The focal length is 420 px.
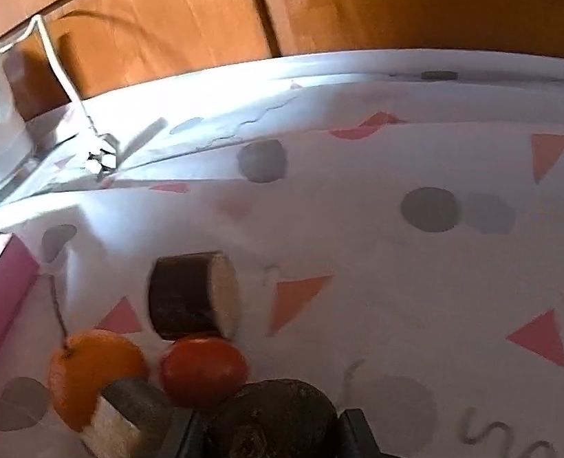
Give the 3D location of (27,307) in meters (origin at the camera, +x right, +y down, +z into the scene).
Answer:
(-0.146, 0.039, 0.209)

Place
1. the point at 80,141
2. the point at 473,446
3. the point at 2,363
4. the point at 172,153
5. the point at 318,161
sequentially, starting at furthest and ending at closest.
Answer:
the point at 80,141, the point at 172,153, the point at 318,161, the point at 2,363, the point at 473,446

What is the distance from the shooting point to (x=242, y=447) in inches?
3.91

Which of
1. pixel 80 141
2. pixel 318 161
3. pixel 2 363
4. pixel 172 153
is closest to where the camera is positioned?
pixel 2 363

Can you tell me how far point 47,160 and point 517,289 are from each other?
1.465 feet

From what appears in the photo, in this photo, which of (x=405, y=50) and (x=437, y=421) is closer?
(x=437, y=421)

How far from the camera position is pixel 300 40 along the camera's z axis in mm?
364

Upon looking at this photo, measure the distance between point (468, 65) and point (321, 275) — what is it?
245 millimetres

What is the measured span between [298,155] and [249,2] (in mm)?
205

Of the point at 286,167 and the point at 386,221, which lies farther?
the point at 286,167

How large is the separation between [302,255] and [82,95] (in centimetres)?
39.5

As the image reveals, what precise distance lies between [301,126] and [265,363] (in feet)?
0.615

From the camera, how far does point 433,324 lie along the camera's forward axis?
15.2 centimetres

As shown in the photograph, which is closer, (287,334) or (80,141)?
(287,334)

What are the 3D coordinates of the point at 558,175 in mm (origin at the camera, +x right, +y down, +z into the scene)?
(149, -36, 194)

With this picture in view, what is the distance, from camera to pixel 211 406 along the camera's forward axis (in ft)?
0.426

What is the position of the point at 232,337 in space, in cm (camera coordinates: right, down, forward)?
(-2.0, 4.2, 16.2)

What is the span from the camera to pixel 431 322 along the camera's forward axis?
0.153 m

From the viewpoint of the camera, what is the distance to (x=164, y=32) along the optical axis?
1.261 ft

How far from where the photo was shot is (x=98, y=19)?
0.384m

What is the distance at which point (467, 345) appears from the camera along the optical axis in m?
0.142

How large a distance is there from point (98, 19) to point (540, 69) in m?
0.421

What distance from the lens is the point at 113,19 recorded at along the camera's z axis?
15.06 inches
